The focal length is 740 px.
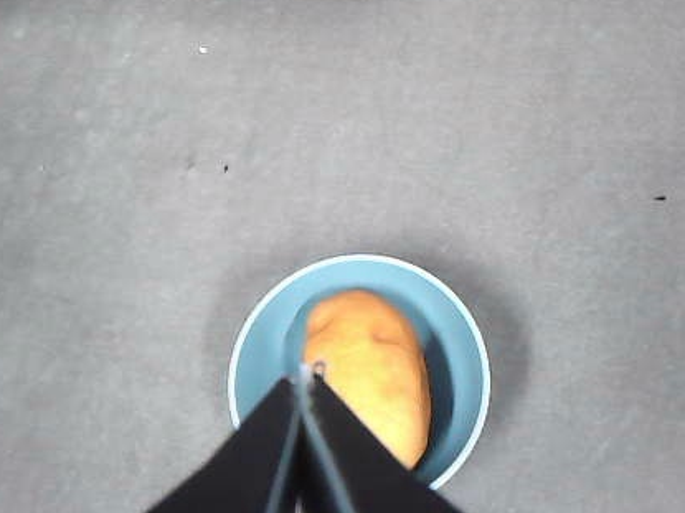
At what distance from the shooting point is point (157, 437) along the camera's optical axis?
403 mm

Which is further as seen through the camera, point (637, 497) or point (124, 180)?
point (124, 180)

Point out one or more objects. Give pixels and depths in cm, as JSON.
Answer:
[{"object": "blue bowl", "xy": [459, 353], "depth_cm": 35.4}, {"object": "potato", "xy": [368, 373], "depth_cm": 33.4}]

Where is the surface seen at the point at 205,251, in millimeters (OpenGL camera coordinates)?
(-82, 3, -440)

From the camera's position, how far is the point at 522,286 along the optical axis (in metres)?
0.403

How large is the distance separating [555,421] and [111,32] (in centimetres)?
38.5

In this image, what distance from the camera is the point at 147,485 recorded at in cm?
39.4

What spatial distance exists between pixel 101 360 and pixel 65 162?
0.141m

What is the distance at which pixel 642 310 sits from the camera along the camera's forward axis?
15.30 inches

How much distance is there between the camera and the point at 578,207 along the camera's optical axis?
414 mm

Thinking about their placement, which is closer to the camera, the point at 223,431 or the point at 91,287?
the point at 223,431

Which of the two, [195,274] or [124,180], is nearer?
[195,274]

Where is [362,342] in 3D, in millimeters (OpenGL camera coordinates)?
(9, -39, -342)

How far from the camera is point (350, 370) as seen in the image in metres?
0.336

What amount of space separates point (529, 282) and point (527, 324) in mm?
23

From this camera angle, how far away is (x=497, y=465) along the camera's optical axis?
0.373 meters

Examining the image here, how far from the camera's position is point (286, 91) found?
1.552 ft
